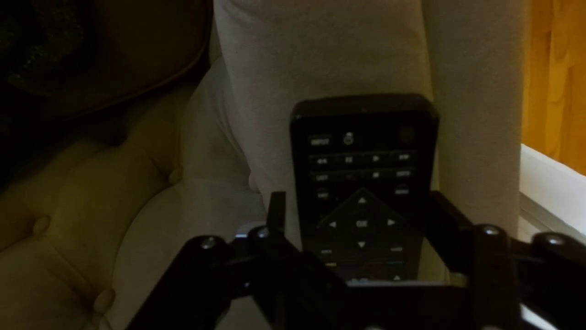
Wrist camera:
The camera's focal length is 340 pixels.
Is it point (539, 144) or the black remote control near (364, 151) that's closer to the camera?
The black remote control near (364, 151)

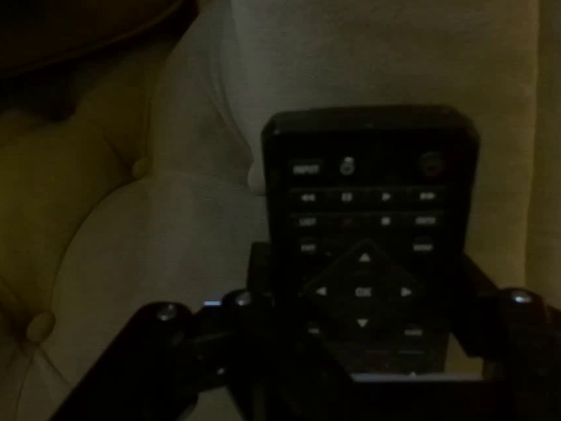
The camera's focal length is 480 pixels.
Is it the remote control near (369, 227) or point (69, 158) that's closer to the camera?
The remote control near (369, 227)

